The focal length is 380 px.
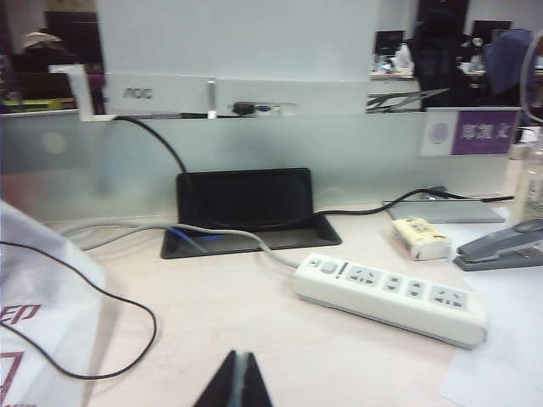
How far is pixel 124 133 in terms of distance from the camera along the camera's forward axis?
0.60m

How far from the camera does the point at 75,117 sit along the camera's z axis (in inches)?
22.85

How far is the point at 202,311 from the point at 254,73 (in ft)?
1.65

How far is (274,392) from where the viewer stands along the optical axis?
1.074 feet

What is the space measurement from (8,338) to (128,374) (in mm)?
110

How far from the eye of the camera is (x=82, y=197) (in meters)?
0.63

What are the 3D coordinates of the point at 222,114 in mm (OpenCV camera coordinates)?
(-114, -185, 786)

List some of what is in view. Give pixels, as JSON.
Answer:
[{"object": "grey cord", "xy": [265, 248]}, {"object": "black cable box", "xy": [247, 203]}]

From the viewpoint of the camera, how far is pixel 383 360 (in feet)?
1.18

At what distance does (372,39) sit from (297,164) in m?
0.29

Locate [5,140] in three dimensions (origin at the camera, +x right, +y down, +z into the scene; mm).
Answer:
(-408, -96, 577)

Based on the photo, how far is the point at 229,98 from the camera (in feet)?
2.54

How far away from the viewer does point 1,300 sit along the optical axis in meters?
0.39

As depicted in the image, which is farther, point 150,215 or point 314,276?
point 150,215

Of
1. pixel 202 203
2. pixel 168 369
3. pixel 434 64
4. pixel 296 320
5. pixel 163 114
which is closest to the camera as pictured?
pixel 168 369

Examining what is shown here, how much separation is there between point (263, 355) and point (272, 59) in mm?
570

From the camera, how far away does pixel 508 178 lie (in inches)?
33.64

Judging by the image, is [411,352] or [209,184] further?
[209,184]
